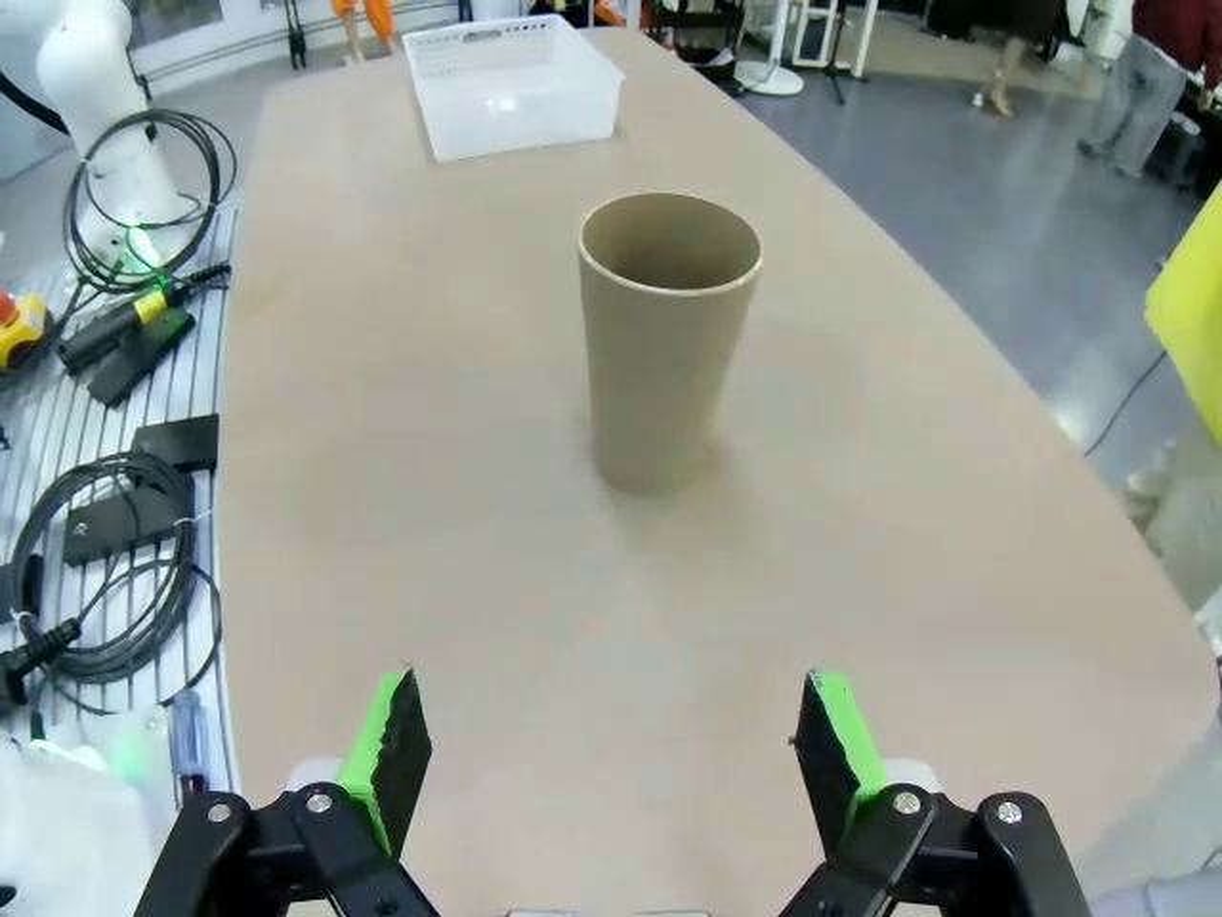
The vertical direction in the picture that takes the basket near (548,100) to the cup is down.
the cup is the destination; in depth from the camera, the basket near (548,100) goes closer
